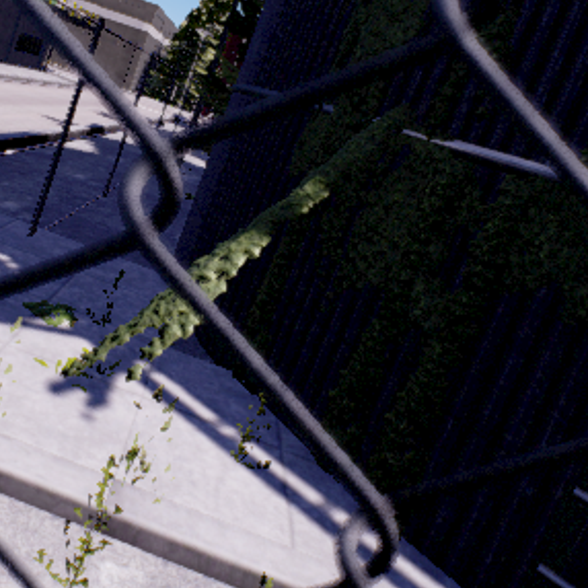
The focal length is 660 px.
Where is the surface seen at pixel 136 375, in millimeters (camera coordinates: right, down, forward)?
(-1138, 561, 4698)

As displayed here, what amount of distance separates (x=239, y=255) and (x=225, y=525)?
1.85 m

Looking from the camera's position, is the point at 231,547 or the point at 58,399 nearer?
the point at 231,547

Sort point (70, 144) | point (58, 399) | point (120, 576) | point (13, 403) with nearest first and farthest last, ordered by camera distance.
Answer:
point (120, 576)
point (13, 403)
point (58, 399)
point (70, 144)

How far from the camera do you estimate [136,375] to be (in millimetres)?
4698

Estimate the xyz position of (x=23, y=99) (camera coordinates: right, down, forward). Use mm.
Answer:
(-11728, -8366, 26122)

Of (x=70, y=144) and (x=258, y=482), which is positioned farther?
(x=70, y=144)

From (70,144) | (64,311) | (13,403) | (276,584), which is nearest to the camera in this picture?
(276,584)

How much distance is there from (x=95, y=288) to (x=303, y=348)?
108 inches

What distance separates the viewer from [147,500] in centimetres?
433

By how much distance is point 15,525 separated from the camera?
3.84 metres

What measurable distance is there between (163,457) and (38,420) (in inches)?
37.0

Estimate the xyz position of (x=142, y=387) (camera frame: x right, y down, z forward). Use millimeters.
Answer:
(-1337, 788, 5756)

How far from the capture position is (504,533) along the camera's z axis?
16.3 ft

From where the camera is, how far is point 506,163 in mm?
4935

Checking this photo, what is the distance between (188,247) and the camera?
358 inches

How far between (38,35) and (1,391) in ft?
175

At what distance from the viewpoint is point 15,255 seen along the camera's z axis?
24.3 ft

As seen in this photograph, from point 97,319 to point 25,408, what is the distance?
2.10 metres

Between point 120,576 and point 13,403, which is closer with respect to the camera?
point 120,576

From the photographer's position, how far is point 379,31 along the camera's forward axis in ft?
18.7

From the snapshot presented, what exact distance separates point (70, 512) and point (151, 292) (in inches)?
170

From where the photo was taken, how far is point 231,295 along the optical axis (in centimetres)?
730
